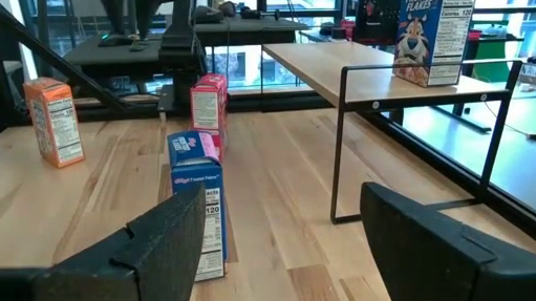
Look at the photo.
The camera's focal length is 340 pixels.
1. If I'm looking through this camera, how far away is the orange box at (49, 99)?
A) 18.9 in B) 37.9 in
A) 18.9 in
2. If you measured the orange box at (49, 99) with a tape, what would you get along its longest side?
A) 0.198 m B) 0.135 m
B) 0.135 m
